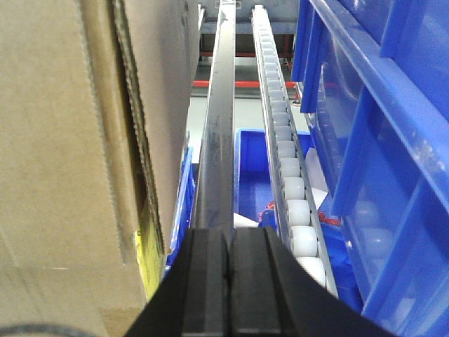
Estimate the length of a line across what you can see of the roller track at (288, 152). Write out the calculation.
True size ≈ 4.5 cm
Endpoints: (268, 158), (301, 149)
Size in the image = √((301 − 268)² + (158 − 149)²) = 34 px
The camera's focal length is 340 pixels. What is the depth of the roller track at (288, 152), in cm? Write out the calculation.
Depth = focal length × true size ÷ size in the image = 340 × 4.5 ÷ 34 = 45.0 cm
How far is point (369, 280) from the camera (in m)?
0.27
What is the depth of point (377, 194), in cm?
26.4
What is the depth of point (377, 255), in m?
0.27
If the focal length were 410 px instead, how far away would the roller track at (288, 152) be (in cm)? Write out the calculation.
Depth = focal length × true size ÷ size in the image = 410 × 4.5 ÷ 34 = 54.3 cm
